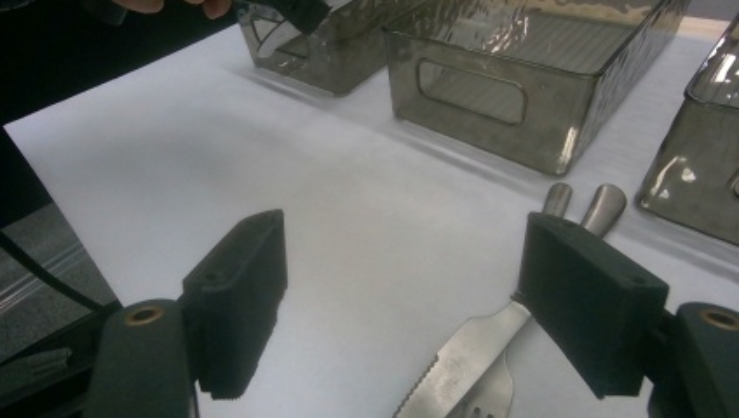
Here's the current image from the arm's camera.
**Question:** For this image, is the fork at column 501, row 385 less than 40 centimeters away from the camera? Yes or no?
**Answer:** Yes

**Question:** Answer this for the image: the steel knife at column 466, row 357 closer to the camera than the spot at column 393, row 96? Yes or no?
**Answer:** Yes

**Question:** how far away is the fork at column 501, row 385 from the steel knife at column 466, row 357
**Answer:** Around 2.3 centimeters

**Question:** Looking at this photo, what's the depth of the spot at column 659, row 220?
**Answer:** Around 22.3 centimeters

